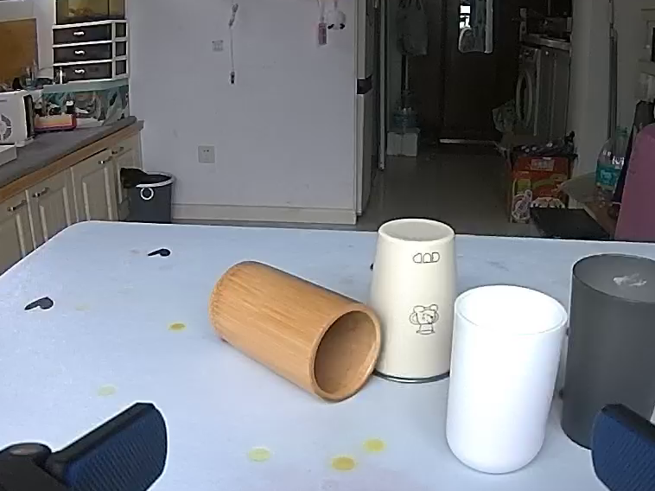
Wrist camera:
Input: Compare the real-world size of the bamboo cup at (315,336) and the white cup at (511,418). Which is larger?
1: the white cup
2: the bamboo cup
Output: 2
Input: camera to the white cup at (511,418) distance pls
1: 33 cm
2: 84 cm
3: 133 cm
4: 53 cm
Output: 1
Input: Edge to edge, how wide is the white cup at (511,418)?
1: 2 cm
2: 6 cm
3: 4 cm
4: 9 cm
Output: 2
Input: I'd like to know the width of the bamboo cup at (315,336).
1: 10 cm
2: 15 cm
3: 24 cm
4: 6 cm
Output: 4
